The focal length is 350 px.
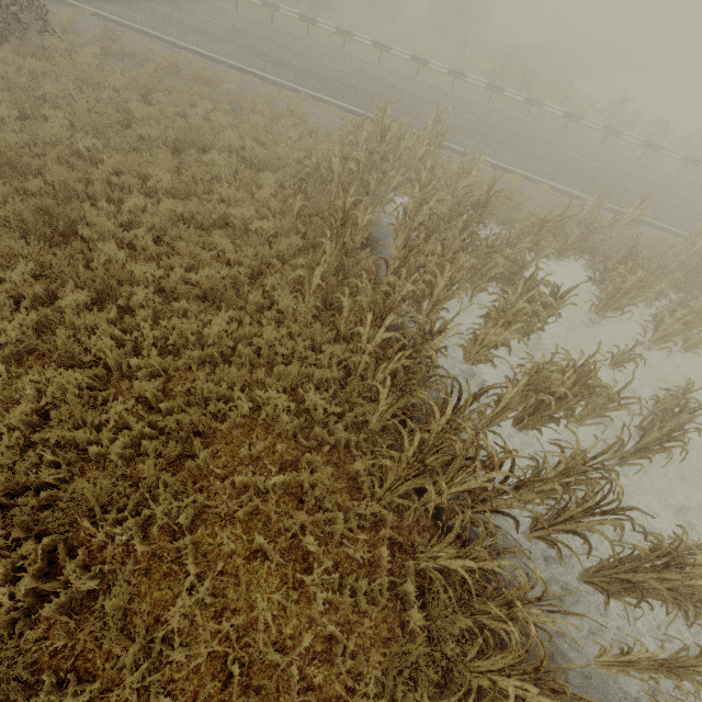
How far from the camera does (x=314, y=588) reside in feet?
12.8

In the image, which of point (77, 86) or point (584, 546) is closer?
point (584, 546)

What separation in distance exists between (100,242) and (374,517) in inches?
242

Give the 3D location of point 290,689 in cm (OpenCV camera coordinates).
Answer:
(-62, 342, 355)

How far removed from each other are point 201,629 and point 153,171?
28.3ft

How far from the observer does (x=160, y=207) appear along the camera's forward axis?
7027 millimetres

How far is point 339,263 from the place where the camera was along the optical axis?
291 inches

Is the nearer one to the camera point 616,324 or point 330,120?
point 616,324

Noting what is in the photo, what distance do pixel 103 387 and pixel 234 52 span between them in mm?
15291

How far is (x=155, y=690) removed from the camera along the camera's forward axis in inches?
127

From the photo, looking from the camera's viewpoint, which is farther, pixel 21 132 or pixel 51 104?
pixel 51 104

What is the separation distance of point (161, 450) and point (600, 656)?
5.99 meters

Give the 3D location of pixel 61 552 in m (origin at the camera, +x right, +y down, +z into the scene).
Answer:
(-2.99, 2.08, 3.63)

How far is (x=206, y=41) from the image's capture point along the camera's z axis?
14.0 metres

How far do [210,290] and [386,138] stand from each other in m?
6.59

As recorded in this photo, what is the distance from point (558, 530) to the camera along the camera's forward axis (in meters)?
4.65

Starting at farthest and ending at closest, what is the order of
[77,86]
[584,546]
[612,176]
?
[612,176] > [77,86] > [584,546]

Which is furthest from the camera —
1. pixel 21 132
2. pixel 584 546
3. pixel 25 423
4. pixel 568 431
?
pixel 21 132

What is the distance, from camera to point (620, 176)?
48.2ft

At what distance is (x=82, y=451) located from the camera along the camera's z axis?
14.6ft

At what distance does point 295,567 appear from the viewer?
419cm

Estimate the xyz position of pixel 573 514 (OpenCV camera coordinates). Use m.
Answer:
(2.84, 2.09, 4.48)
